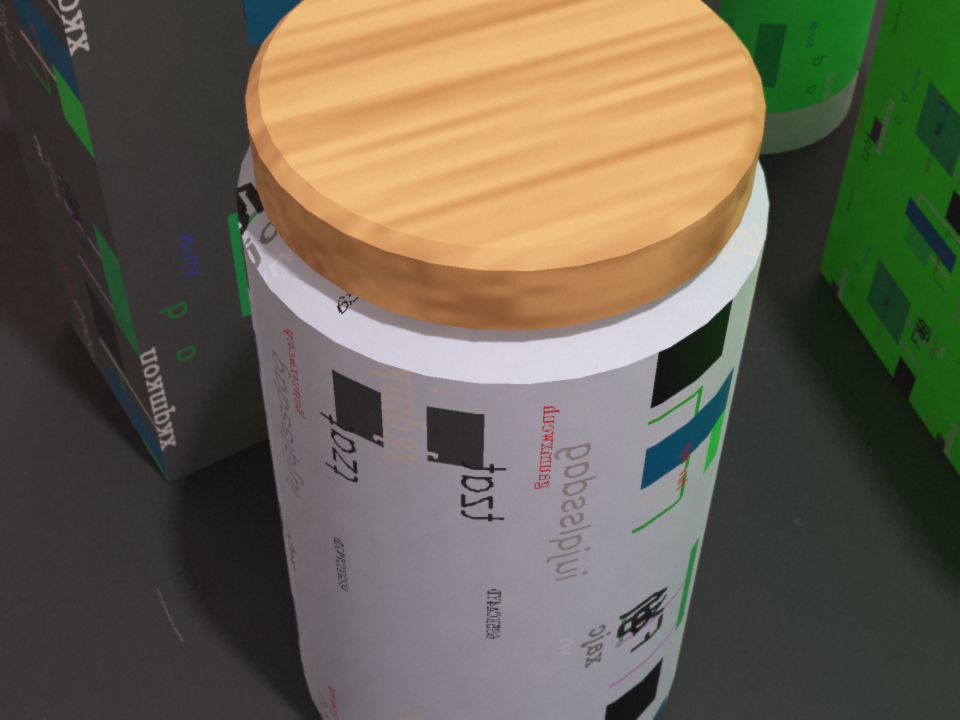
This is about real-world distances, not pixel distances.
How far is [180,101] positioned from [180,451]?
9.6cm

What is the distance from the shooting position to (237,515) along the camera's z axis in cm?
34.9

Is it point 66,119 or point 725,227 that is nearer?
point 725,227

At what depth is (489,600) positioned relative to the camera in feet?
0.796

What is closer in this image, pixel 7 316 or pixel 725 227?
pixel 725 227

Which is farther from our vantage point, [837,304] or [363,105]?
[837,304]

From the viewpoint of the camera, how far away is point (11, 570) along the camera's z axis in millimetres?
339

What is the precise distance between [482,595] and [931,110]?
0.162m

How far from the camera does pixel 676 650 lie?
298 mm

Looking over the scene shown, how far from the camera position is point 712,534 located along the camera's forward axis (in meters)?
0.347

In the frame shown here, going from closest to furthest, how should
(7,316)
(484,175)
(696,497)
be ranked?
(484,175), (696,497), (7,316)

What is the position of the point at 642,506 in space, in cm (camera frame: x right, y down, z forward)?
(2.5, 2.2, 23.5)

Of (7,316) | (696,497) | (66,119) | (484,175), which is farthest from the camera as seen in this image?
(7,316)

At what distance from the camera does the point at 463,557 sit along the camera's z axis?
0.768ft

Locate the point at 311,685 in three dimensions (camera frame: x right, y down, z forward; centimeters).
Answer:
(-3.4, 6.5, 30.7)

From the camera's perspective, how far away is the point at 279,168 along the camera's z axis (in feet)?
0.666

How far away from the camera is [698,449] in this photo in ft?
0.780

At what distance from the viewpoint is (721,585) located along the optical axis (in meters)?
0.338

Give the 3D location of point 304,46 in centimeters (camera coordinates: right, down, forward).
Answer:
(-2.5, -4.5, 21.9)

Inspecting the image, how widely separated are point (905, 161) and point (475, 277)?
0.187m

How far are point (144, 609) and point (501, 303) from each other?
167mm

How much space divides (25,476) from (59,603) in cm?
3.7

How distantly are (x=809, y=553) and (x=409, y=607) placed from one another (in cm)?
12.8
